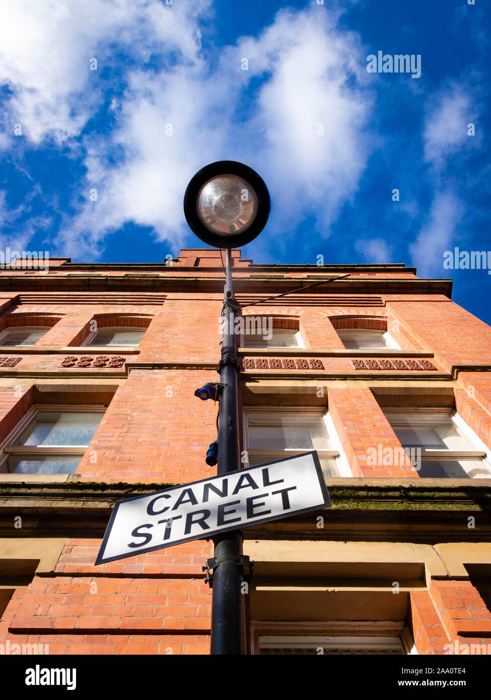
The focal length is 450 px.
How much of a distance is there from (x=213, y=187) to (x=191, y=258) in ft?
40.8

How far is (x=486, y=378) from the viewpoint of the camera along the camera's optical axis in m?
8.12

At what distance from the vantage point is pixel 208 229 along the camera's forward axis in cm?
461

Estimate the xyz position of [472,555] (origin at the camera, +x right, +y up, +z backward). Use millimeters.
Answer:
(2455, -2223, -4844)

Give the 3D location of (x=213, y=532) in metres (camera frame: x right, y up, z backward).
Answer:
(-0.18, -1.02, -2.51)

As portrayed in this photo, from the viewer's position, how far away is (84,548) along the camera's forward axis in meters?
4.81

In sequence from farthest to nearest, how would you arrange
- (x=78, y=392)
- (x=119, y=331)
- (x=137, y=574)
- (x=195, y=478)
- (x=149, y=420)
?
1. (x=119, y=331)
2. (x=78, y=392)
3. (x=149, y=420)
4. (x=195, y=478)
5. (x=137, y=574)

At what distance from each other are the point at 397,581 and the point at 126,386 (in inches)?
201

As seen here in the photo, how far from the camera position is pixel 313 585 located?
468 cm

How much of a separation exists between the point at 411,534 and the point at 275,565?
1.62 metres

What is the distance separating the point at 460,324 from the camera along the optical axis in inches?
413

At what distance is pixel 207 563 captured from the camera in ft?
8.16

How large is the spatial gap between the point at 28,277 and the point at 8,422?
6.98 metres

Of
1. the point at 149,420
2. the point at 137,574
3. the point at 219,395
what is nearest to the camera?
the point at 219,395

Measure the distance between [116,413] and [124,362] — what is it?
6.05ft

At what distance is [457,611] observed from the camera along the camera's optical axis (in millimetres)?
4242

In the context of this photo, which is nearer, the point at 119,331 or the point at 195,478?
the point at 195,478

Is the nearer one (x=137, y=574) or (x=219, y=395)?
(x=219, y=395)

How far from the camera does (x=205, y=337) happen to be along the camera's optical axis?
31.5 ft

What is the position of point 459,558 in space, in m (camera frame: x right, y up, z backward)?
(2.29, -2.24, -4.79)

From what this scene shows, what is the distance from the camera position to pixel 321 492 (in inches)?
103

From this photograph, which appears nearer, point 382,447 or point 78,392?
point 382,447

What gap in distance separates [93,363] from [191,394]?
2511 millimetres
